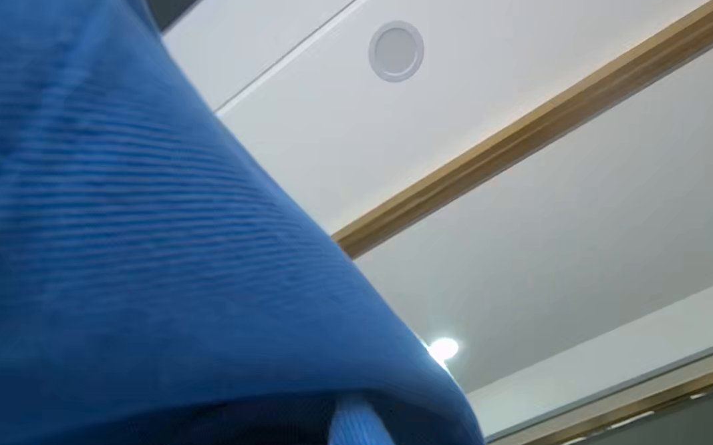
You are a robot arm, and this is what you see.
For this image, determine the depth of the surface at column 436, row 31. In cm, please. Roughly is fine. 118
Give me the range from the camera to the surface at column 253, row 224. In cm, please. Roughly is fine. 8
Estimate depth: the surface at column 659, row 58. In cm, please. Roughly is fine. 116
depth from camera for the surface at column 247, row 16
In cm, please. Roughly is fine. 118
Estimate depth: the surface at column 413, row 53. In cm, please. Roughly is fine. 121
